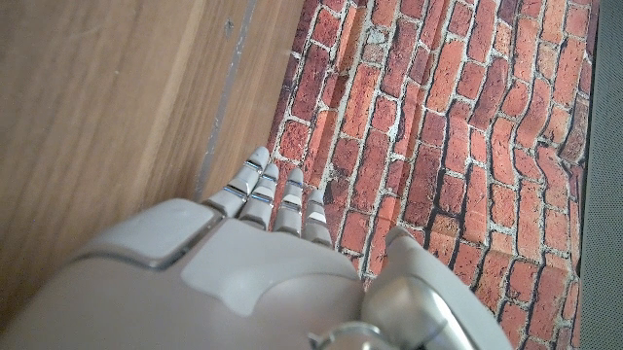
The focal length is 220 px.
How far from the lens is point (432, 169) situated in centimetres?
54.1

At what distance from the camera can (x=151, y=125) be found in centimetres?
13.6

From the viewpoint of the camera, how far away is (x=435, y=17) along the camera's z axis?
22.70 inches

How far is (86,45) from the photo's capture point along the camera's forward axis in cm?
9.0

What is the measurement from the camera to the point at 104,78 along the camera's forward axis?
10.1 centimetres

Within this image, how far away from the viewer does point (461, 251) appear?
515mm

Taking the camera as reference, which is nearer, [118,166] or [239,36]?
[118,166]

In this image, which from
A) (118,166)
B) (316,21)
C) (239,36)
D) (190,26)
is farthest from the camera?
(316,21)

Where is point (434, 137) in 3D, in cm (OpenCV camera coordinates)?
(30.6, -10.7, 55.5)

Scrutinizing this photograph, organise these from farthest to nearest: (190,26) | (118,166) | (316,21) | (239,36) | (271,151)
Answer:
1. (316,21)
2. (271,151)
3. (239,36)
4. (190,26)
5. (118,166)

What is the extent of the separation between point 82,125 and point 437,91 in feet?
2.203

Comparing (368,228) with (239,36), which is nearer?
(239,36)

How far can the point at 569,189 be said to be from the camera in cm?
55.6

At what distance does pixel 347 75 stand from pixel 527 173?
1.716 feet

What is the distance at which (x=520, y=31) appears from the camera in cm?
60.1

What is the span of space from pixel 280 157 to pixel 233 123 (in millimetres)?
230

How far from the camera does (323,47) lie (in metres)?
0.549

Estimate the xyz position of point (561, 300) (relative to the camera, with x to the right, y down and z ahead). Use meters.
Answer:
(0.579, 0.258, 0.509)

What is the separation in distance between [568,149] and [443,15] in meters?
0.489

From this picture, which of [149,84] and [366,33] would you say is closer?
[149,84]

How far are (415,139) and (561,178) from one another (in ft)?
1.287

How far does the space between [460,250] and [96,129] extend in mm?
635

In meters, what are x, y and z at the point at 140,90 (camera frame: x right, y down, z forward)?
(-0.099, -0.048, 0.123)
